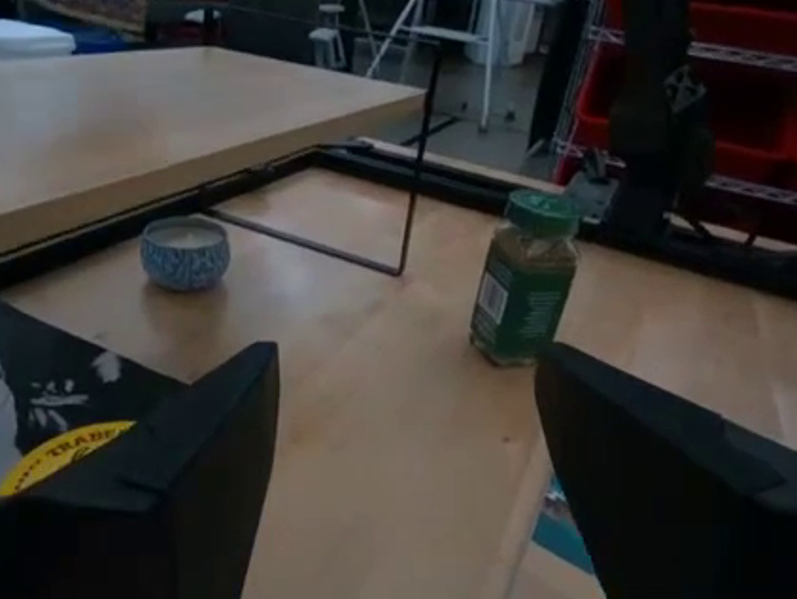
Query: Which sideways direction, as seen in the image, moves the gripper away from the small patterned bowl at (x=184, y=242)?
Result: Right
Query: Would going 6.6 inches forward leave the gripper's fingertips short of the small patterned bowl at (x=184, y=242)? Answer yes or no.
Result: Yes
